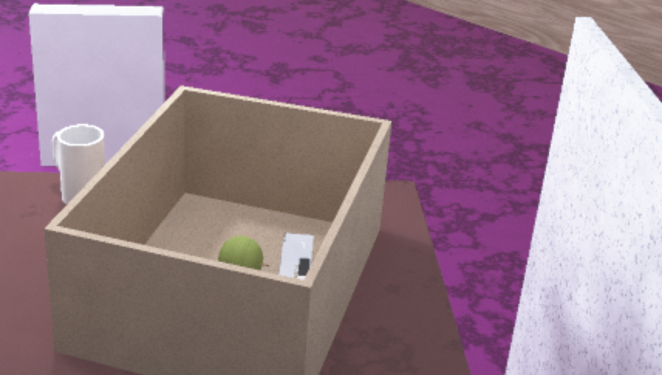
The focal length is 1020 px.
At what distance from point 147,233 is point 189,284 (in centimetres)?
32.4

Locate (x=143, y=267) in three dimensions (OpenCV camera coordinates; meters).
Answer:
(-0.199, 0.085, 1.072)

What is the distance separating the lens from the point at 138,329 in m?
1.116

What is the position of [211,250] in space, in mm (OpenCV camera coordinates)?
(-161, 85, 1369)

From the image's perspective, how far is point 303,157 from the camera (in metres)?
1.415

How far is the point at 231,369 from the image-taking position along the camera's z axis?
110.8 cm

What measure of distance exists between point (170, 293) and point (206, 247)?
0.976 feet

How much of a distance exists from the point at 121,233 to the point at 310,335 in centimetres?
33.2

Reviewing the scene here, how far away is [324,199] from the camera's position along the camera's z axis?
1.439 meters

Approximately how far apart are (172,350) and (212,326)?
0.067 m

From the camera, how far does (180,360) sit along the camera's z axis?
3.678 ft

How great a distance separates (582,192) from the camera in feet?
4.719

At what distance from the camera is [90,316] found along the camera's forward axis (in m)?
1.126

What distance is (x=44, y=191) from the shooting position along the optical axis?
1475 millimetres

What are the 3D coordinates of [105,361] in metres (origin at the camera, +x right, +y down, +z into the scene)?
(-0.258, 0.200, 1.153)

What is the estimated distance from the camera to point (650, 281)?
3.971 ft

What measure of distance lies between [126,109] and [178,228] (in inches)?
58.25
